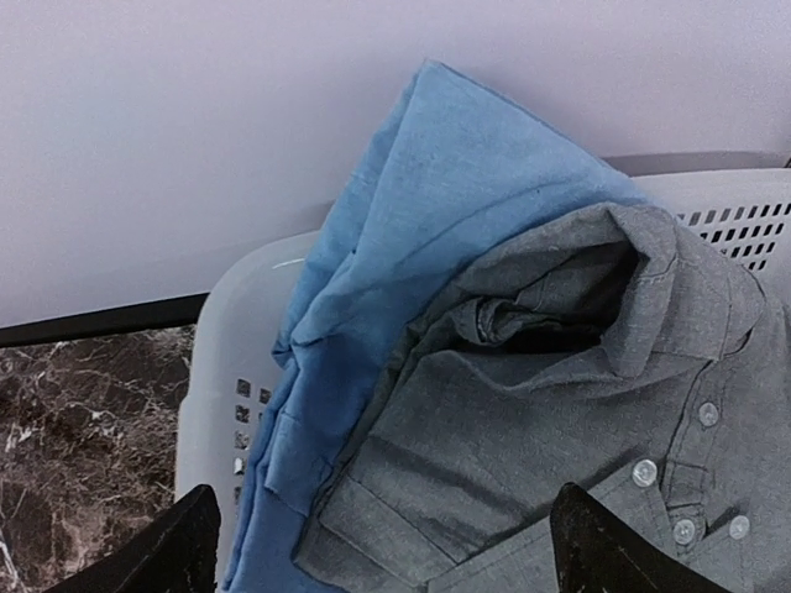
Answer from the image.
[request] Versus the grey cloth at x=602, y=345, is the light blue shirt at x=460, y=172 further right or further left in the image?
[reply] left
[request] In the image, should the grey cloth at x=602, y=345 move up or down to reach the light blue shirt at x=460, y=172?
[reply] up
